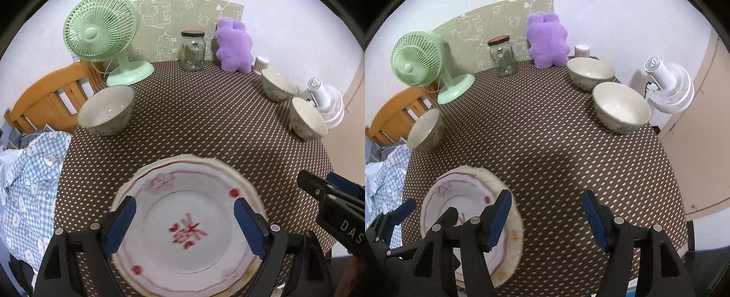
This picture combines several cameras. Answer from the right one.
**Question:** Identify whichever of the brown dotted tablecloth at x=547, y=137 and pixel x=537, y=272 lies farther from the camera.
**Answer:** The brown dotted tablecloth at x=547, y=137

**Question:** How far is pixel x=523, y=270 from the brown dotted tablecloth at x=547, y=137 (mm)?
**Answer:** 250 millimeters

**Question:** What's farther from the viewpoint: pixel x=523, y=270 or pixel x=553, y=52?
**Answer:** Pixel x=553, y=52

